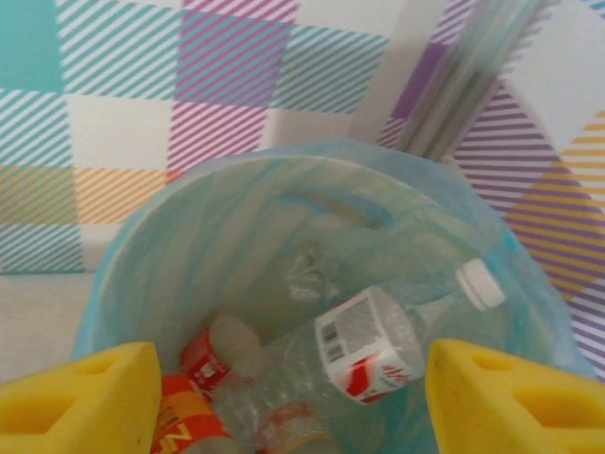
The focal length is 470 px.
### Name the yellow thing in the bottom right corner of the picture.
A gripper finger.

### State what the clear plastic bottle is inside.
The clear plastic bottle is inside a bin lined with a bluish plastic bag.

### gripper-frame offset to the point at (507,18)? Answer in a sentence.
In the end effector's own frame, reaching the point at (507,18) takes a move of 0.177m right, 0.028m up and 0.335m forward.

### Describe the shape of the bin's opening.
The opening is rounded.

